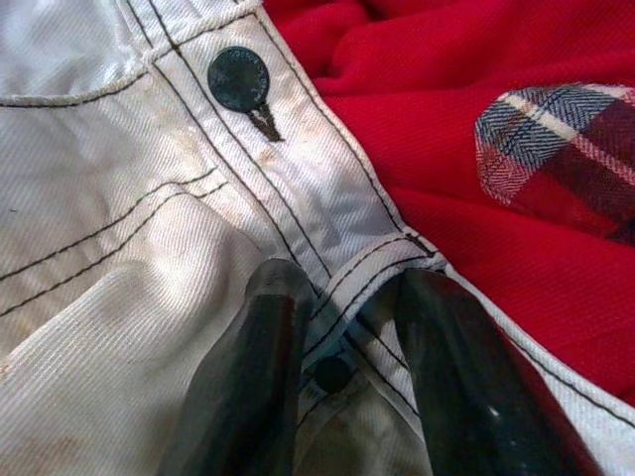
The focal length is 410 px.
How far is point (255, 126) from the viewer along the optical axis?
0.103m

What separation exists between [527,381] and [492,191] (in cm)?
4.9

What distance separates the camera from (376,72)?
10.3 centimetres

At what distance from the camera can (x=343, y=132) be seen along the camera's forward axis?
3.98 inches

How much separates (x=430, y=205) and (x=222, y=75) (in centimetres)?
6.1

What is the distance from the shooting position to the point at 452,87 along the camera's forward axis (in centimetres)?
10.0

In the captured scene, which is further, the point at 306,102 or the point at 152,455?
the point at 306,102

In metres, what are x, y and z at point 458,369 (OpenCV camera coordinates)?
(0.022, 0.021, 0.065)

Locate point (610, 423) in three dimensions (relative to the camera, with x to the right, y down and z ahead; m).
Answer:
(0.055, 0.035, 0.076)

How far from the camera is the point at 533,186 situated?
0.305 ft

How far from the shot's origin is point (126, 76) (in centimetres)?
9.9

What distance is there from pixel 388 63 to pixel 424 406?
0.262 feet

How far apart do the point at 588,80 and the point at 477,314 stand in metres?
0.062

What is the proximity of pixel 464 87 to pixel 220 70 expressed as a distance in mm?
60

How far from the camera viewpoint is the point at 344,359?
0.321 feet

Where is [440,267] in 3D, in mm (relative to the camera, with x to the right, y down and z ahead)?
(29, 7, 99)

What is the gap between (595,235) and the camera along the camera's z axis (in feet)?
0.296

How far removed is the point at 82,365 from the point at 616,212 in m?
0.111

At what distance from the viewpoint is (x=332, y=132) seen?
3.99 inches

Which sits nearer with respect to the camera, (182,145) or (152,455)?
(152,455)
